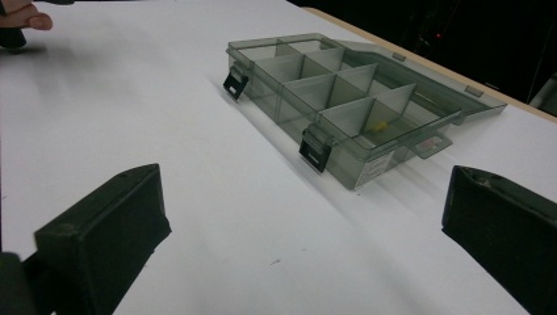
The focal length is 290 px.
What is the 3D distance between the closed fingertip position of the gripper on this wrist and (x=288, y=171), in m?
0.109

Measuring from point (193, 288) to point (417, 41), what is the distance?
1.872 m

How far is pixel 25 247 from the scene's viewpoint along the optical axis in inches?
6.04

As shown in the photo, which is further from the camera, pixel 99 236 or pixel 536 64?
pixel 536 64

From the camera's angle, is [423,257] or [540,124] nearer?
[423,257]

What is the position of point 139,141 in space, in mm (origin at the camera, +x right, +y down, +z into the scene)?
(-110, -14, 228)

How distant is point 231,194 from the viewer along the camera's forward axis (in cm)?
19.7

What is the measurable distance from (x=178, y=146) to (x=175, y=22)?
0.301m

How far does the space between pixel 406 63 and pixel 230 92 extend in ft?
0.906

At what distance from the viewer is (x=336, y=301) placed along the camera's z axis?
0.151 meters

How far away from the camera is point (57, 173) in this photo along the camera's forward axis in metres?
0.193

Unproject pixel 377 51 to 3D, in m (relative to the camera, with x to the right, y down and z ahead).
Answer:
(0.153, -0.162, 0.432)

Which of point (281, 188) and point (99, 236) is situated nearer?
point (99, 236)

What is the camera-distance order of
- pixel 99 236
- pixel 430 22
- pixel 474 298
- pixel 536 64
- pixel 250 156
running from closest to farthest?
pixel 99 236 < pixel 474 298 < pixel 250 156 < pixel 536 64 < pixel 430 22

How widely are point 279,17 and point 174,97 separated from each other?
1.122 ft

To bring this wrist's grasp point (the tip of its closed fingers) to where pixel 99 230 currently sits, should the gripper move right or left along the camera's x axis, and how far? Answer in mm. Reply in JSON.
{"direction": "left", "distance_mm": 47}

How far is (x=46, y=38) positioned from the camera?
13.47 inches

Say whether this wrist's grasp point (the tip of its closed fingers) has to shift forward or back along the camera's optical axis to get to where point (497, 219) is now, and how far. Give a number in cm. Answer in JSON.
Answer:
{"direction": "back", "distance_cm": 4.1}

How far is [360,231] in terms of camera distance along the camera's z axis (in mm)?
187

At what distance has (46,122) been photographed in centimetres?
23.0

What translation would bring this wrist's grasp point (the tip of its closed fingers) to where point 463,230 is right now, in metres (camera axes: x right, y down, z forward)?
(0.044, 0.012, -0.032)

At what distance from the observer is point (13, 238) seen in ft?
0.514

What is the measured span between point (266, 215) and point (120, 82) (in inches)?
8.62

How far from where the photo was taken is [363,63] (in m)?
0.319

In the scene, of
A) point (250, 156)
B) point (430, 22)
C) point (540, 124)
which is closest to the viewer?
point (250, 156)

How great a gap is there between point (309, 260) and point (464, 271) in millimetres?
97

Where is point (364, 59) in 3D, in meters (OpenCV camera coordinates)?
(0.097, -0.109, 0.315)
